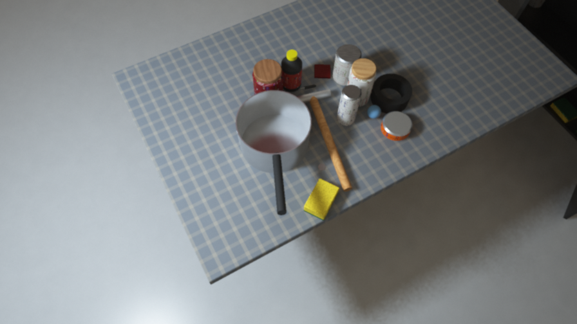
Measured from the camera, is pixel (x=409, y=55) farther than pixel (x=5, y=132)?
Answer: No
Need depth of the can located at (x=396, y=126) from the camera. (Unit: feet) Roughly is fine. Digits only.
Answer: 4
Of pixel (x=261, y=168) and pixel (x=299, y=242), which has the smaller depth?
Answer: pixel (x=261, y=168)
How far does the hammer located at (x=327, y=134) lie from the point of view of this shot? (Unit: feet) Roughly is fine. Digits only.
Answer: 4
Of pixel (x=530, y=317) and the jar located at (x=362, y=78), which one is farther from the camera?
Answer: pixel (x=530, y=317)
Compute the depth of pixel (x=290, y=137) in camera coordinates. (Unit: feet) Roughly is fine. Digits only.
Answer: 4
